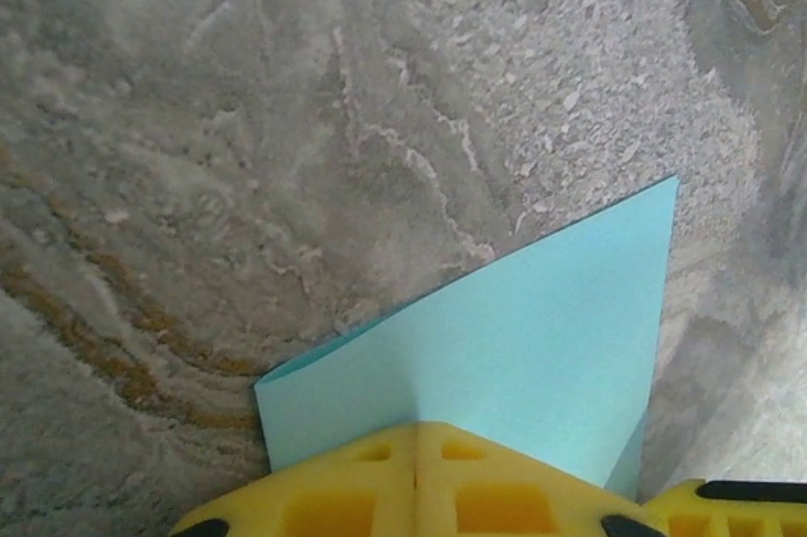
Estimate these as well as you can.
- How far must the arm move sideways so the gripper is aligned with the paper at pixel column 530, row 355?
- I'd say 22 millimeters right.
